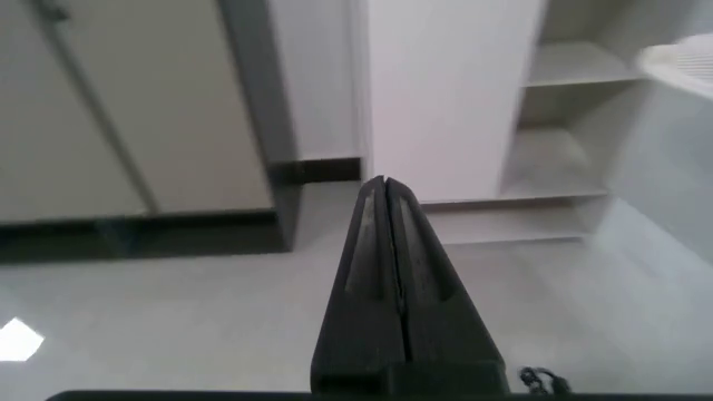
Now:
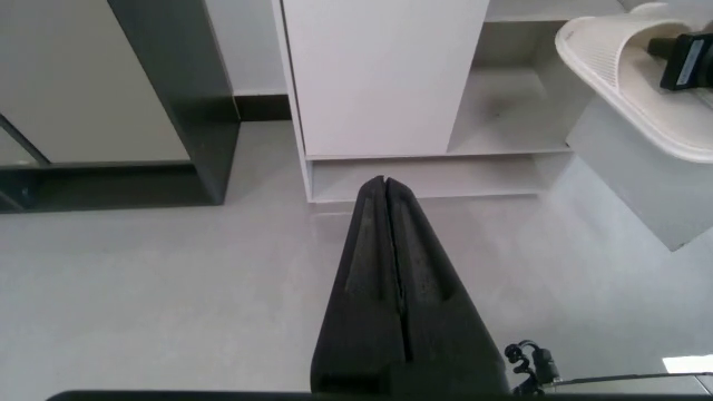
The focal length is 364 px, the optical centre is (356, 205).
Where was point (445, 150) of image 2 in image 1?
[493, 193]
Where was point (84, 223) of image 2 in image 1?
[173, 267]
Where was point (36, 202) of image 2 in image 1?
[137, 248]
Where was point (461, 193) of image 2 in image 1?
[510, 238]
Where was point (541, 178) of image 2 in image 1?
[583, 224]
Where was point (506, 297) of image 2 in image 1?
[565, 333]
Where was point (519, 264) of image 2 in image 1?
[574, 302]
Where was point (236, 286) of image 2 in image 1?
[308, 321]
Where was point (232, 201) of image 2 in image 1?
[300, 248]
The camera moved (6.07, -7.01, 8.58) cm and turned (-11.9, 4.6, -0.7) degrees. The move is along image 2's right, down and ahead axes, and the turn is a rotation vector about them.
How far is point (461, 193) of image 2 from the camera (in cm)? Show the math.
Same point in image 1: (510, 238)
Lens distortion: small
Corrected for the turn = (510, 238) rotated by (11.9, -4.6, 0.7) degrees = (477, 164)
Disparity in y = 164 − 193 = -29 px
Pixels from centre = 164 − 205 = -41 px
Depth = (focal length × move down − pixels from centre × move ahead) / disparity = (364 × (-7.01) − (-41) × 8.58) / (-29) = (-2551.64 − (-351.78)) / (-29) = -2199.86 / (-29) = 75.9 cm
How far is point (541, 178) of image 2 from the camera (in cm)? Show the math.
Same point in image 1: (583, 224)
Lens distortion: small
Corrected for the turn = (583, 224) rotated by (11.9, -4.6, 0.7) degrees = (546, 151)
Disparity in y = 151 − 178 = -27 px
Pixels from centre = 151 − 205 = -54 px
Depth = (focal length × move down − pixels from centre × move ahead) / disparity = (364 × (-7.01) − (-54) × 8.58) / (-27) = (-2551.64 − (-463.32)) / (-27) = -2088.32 / (-27) = 77.3 cm
